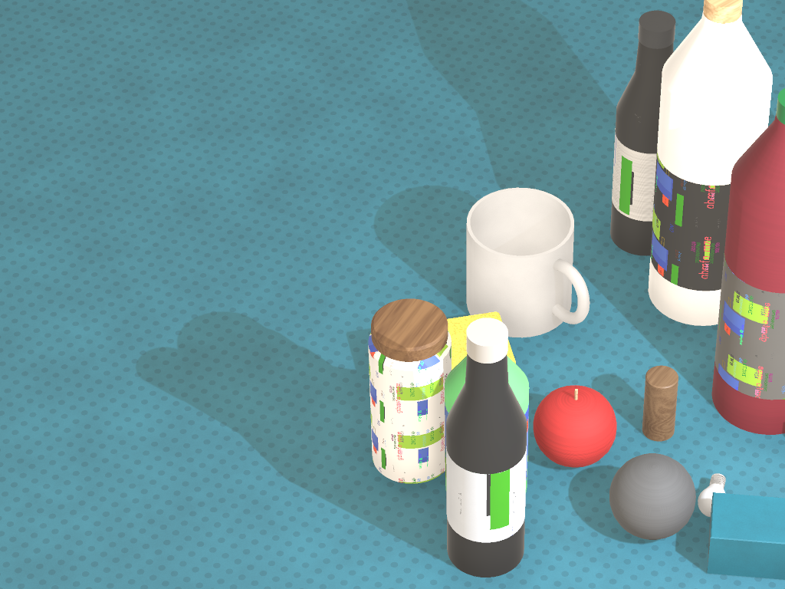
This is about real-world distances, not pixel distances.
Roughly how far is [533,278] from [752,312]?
0.21m

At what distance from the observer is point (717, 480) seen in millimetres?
2041

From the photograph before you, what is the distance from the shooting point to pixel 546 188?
2.33m

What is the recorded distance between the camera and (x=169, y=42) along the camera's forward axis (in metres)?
2.50

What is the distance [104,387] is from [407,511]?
28.9cm

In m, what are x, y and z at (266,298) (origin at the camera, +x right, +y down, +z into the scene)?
(-0.109, 0.004, 2.233)

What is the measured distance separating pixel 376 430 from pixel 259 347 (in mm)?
189

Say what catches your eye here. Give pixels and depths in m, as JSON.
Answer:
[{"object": "cylinder", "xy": [660, 403], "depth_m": 2.067}, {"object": "ball", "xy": [652, 496], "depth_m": 1.974}]

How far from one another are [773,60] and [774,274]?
0.53m

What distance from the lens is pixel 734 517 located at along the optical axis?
1979mm

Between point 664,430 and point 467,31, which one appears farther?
point 467,31

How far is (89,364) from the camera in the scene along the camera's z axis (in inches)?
85.69

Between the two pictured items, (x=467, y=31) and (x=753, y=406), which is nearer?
(x=753, y=406)

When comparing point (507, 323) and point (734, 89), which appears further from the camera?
point (507, 323)

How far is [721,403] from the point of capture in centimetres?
210.9

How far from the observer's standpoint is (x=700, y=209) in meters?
2.11

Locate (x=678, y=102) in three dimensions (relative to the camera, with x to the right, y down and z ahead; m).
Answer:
(0.227, -0.152, 2.054)

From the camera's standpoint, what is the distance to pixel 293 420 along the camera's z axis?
83.59 inches
